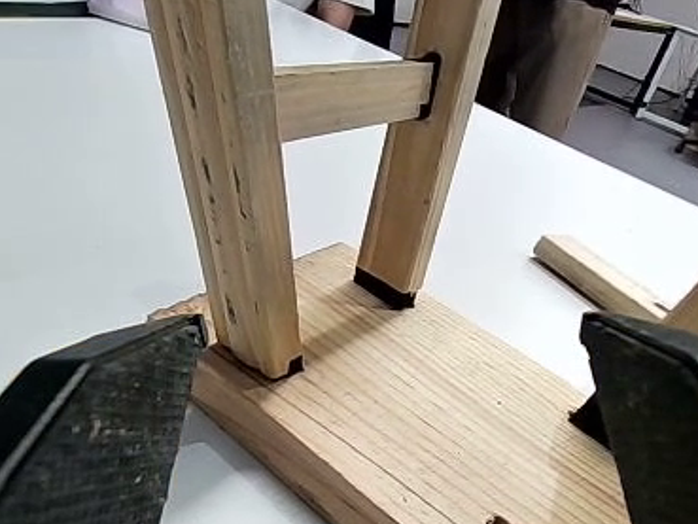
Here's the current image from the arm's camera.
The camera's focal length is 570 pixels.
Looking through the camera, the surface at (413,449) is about 0.215 metres away.
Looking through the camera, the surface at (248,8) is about 0.162 metres away.
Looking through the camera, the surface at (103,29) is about 0.699 metres away.
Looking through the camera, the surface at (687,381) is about 0.064 metres away.
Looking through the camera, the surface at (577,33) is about 1.164 metres away.
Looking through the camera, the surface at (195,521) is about 0.199 metres away.
